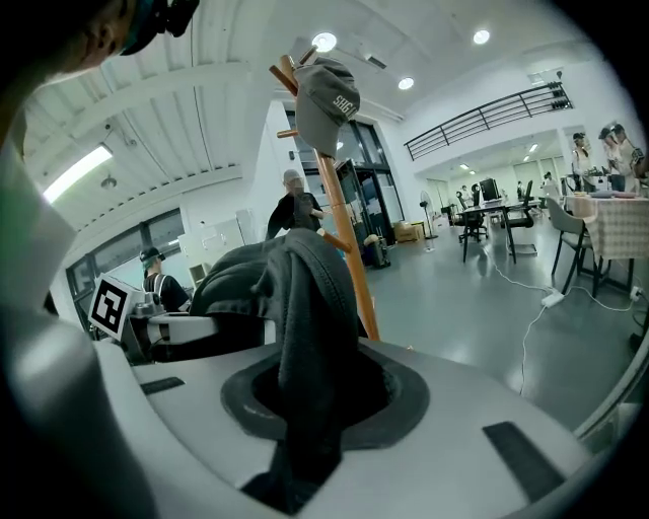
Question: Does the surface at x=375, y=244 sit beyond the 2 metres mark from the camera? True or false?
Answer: true

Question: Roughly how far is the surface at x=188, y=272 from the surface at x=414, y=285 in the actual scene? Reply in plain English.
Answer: 3.14 metres or so.

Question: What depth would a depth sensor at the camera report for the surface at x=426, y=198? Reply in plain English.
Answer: I'd say 3.84 metres.

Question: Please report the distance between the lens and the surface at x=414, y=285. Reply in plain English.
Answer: It's 1.84 metres away.

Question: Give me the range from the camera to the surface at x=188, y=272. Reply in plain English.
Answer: Roughly 1.75 metres.

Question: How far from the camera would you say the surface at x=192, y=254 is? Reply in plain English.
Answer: It's about 1.78 metres away.

